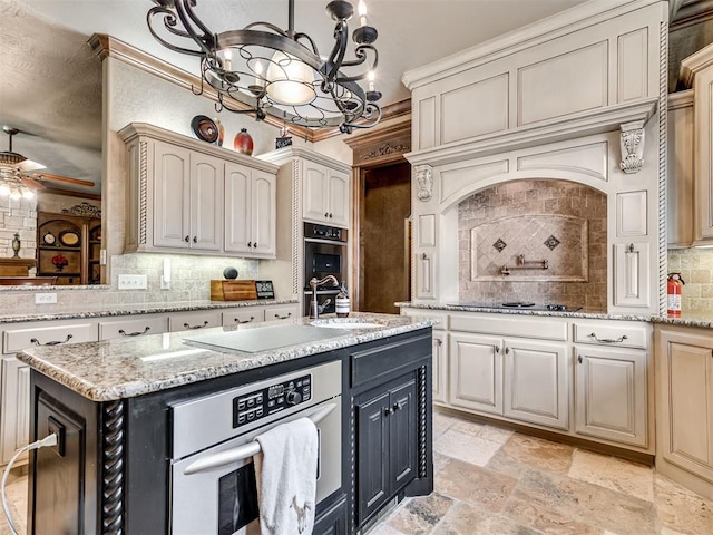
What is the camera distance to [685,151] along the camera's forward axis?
98.2 inches

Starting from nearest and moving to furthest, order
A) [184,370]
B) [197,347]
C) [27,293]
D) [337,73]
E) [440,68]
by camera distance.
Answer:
[184,370]
[197,347]
[337,73]
[27,293]
[440,68]

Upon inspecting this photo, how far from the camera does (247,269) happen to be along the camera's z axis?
4219 mm

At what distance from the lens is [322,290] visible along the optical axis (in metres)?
4.19

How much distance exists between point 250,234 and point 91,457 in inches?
121

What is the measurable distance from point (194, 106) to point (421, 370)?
3.45 m

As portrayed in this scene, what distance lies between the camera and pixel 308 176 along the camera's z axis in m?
4.06

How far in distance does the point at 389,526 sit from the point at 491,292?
2332mm

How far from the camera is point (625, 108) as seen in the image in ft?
8.13

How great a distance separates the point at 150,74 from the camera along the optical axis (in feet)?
11.2

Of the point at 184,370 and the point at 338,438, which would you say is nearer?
the point at 184,370

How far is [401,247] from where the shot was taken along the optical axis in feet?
16.8

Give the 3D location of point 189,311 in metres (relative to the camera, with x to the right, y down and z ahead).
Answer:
(-1.36, 0.36, 3.05)

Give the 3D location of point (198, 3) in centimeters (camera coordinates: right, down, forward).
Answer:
(-113, -189, 267)

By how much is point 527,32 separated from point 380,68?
50.2 inches

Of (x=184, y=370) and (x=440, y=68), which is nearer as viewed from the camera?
(x=184, y=370)

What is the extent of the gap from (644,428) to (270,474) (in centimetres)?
252

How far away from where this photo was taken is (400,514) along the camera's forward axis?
1.92m

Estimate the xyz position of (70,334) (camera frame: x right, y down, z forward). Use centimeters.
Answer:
(-189, 45, 246)

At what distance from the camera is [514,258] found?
11.4ft

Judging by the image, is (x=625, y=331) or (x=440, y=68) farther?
(x=440, y=68)

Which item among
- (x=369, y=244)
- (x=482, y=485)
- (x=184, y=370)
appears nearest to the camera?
(x=184, y=370)

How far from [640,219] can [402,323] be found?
1872mm
